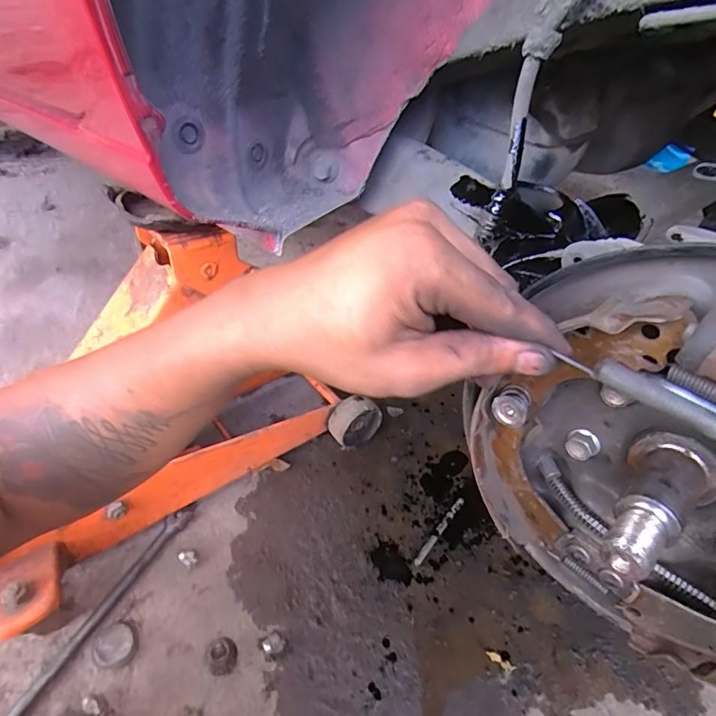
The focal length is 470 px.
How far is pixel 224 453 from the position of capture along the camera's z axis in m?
0.72

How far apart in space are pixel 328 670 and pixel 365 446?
1.214ft

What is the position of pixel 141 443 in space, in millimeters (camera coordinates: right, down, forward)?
(-113, 45, 245)

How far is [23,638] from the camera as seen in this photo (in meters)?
0.60

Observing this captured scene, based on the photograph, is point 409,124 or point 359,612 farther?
point 359,612

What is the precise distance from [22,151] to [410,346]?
8.306ft

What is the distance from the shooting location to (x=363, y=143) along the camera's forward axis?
44.1 centimetres

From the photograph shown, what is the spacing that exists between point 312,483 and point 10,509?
582 mm

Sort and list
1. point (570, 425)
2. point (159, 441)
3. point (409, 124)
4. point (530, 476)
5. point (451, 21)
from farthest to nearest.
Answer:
point (409, 124) > point (451, 21) > point (530, 476) > point (570, 425) > point (159, 441)

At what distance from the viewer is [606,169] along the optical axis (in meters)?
0.76

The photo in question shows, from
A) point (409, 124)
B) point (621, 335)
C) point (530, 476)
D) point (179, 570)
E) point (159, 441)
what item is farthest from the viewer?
point (179, 570)

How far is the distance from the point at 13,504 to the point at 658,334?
334 mm

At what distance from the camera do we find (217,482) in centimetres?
74.6

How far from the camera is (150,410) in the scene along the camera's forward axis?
9.11 inches

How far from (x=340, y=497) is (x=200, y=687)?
1.061 feet

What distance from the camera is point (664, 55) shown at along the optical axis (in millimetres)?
433

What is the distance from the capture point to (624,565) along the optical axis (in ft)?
0.65

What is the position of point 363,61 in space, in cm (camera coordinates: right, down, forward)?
(0.5, -25.7, 40.6)

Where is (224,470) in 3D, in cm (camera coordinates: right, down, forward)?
(-21.1, 17.8, 74.2)

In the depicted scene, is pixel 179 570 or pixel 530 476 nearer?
pixel 530 476

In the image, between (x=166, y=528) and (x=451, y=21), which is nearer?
(x=451, y=21)

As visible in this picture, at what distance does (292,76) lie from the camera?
42.1 cm

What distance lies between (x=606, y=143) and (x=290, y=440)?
69.4cm
